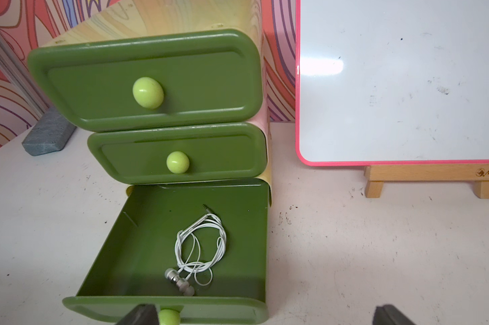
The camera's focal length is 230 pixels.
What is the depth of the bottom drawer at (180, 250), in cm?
28.3
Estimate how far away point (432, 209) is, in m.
0.325
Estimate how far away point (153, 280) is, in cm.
29.0
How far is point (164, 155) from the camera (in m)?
0.269
